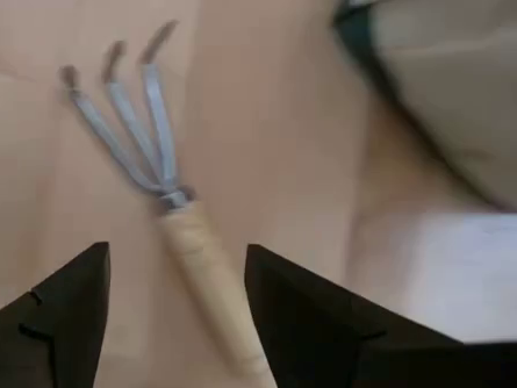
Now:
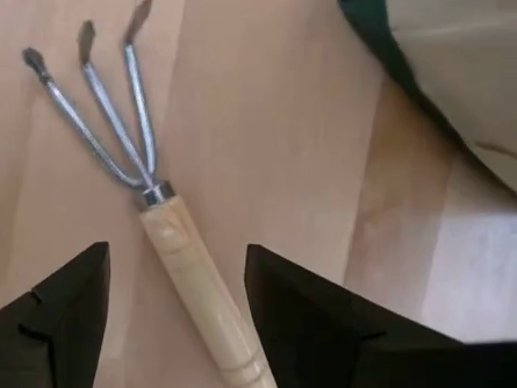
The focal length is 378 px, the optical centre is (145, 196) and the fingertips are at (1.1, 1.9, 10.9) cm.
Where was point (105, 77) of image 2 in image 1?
[130, 91]
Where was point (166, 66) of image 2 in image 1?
[182, 82]
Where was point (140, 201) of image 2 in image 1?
[159, 205]
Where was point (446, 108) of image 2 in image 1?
[430, 120]
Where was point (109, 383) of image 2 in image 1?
[128, 379]
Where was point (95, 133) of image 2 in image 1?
[118, 142]
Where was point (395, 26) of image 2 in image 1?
[382, 48]
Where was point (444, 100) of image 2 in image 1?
[428, 113]
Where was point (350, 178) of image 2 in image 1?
[345, 184]
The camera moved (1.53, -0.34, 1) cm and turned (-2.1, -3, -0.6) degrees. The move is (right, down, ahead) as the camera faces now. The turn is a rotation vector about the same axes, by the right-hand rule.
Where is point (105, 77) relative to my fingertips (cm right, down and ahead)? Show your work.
Same point in image 1: (130, 91)
Lens distortion: small
Corrected for the turn = (130, 91) rotated by (2.1, 3, 0.6) degrees = (151, 76)
Parallax in x = 151 - 105 = 46 px
Pixels from centre = 151 - 145 = 6 px
Depth = (focal length · move right - pixels from centre · move ahead) / parallax = (378 · 1.53 - 6 · 1) / 46 = (578.34 - 6) / 46 = 572.34 / 46 = 12.4 cm
Right of the camera = (x - centre x) · depth / focal length = (105 - 145) · 12.4 / 378 = -1.3 cm
Down from the camera = (y - centre y) · depth / focal length = (77 - 196) · 12.4 / 378 = -3.9 cm
From the fingertips = (right, down, depth) - fingertips = (-1.3, -3.9, 12.4) - (1.1, 1.9, 10.9) = (-2.4, -5.8, 1.5) cm
Would the fingertips close on that exact spot? no
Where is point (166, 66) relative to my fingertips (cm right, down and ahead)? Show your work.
Same point in image 1: (182, 82)
Lens distortion: small
Corrected for the turn = (182, 82) rotated by (2.1, 3, 0.6) degrees = (204, 66)
Parallax in x = 204 - 166 = 38 px
Pixels from centre = 204 - 145 = 59 px
Depth = (focal length · move right - pixels from centre · move ahead) / parallax = (378 · 1.53 - 59 · 1) / 38 = (578.34 - 59) / 38 = 519.34 / 38 = 13.7 cm
Right of the camera = (x - centre x) · depth / focal length = (166 - 145) · 13.7 / 378 = 0.8 cm
Down from the camera = (y - centre y) · depth / focal length = (66 - 196) · 13.7 / 378 = -4.7 cm
From the fingertips = (right, down, depth) - fingertips = (0.8, -4.7, 13.7) - (1.1, 1.9, 10.9) = (-0.3, -6.6, 2.8) cm
Would the fingertips close on that exact spot? no
